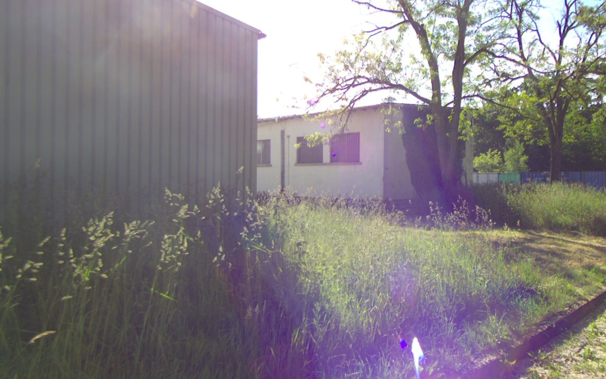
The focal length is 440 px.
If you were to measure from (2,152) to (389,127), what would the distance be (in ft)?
38.7

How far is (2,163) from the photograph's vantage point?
6.38m

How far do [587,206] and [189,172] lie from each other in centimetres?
1179

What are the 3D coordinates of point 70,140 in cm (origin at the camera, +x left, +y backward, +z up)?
(345, -695, 71)

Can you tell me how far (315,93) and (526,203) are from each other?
333 inches

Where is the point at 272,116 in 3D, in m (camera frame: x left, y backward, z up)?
(1.52, -23.27, 3.66)

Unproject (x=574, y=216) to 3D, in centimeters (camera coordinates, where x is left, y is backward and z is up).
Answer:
(-844, -1307, -81)

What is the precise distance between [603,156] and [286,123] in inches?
2521

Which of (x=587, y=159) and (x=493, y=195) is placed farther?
(x=587, y=159)

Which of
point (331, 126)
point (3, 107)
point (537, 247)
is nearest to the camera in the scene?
point (3, 107)

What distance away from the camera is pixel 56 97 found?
677 cm

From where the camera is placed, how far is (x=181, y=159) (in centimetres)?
827

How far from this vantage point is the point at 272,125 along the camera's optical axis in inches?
939

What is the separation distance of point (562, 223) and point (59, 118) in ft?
43.6

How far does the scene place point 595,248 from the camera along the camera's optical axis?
9327 mm

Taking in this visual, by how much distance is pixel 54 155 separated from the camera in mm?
6813

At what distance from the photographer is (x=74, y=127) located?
697cm

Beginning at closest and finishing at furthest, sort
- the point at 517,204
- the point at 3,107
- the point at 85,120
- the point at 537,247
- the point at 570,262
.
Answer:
the point at 3,107
the point at 85,120
the point at 570,262
the point at 537,247
the point at 517,204

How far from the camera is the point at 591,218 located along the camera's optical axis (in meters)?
12.5

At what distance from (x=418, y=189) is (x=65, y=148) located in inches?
660

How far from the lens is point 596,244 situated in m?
9.90

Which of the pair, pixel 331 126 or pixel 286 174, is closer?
pixel 331 126
